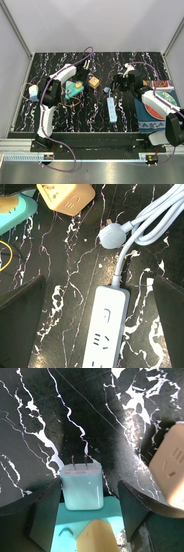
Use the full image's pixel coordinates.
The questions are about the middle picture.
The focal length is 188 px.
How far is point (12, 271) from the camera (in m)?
0.368
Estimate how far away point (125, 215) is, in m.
0.277
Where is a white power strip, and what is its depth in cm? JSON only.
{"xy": [106, 329], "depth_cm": 25.1}
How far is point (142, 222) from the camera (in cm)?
26.1
